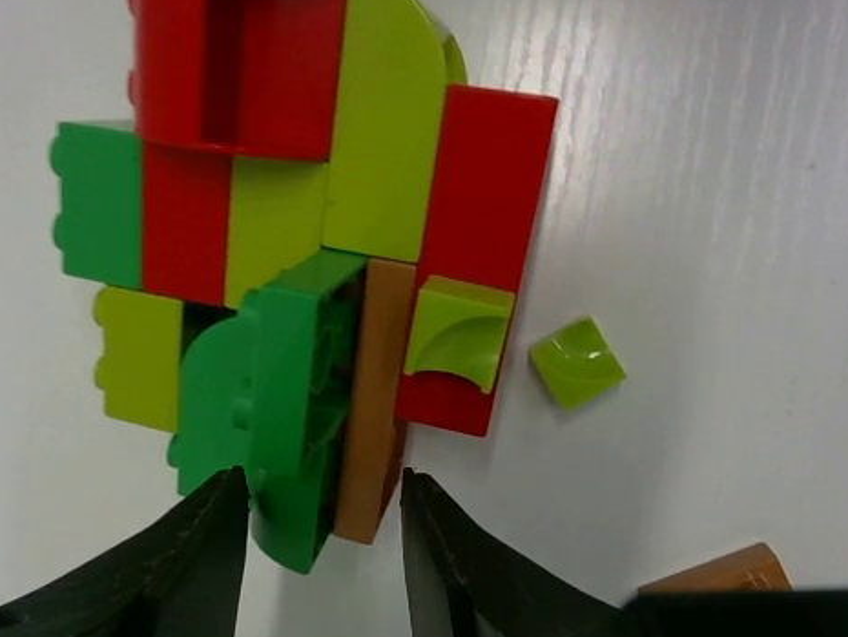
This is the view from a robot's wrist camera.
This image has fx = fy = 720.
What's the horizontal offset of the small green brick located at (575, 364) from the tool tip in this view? 0.06 m right.
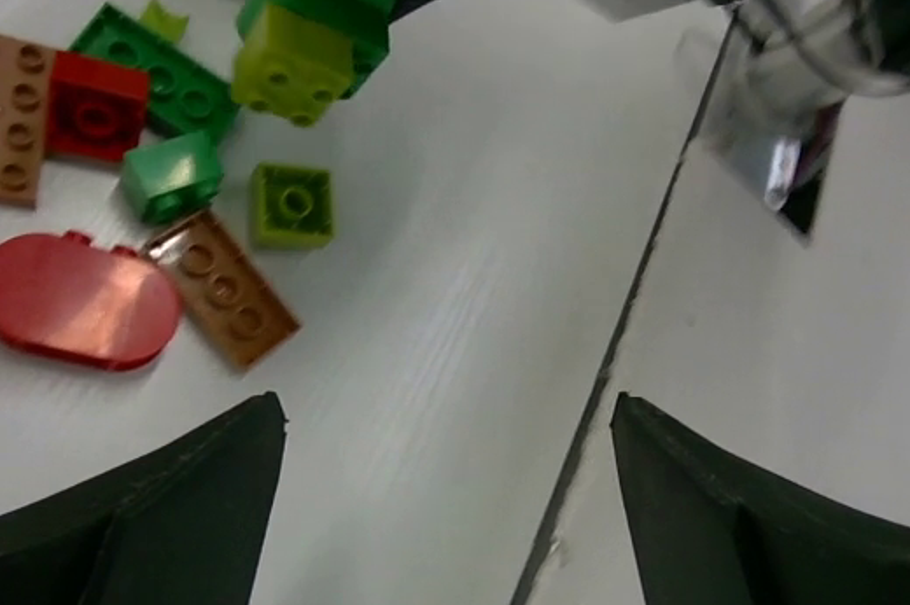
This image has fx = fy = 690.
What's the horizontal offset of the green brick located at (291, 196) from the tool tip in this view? 0.07 m left.
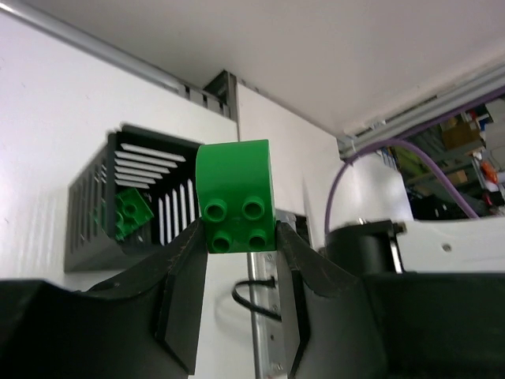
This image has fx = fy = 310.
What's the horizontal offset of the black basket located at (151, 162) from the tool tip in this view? 0.07 m left.
